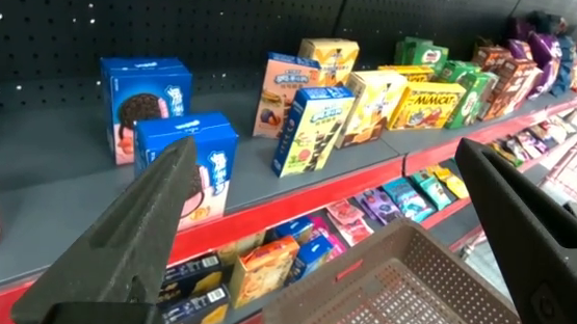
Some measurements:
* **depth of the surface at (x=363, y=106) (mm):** 613
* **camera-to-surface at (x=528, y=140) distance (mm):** 1927
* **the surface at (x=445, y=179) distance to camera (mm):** 1432
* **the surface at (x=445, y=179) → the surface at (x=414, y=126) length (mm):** 753
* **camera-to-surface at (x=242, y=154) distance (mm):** 576
